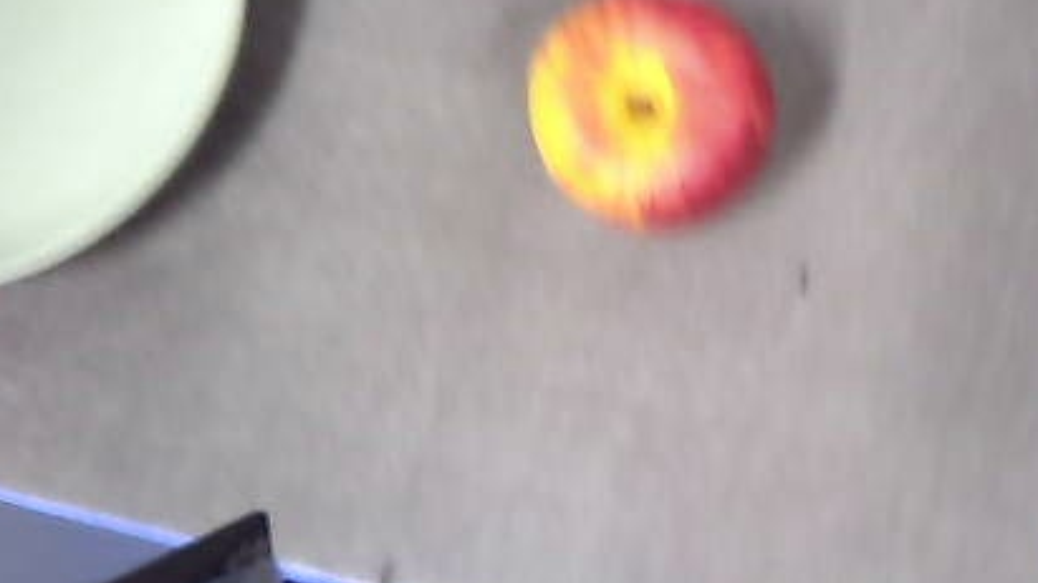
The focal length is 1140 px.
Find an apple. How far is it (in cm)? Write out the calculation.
Position in the image: (650, 84)
Edge pixels: (581, 3), (715, 204)
Size in the image = √((715 - 581)² + (204 - 3)²) = 242 px
True size ≈ 6.8 cm
Depth = focal length × true size / size in the image = 1140 × 6.8 / 242 = 32.0 cm
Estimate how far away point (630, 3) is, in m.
0.319
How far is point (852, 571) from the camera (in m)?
0.347
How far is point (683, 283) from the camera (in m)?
0.369
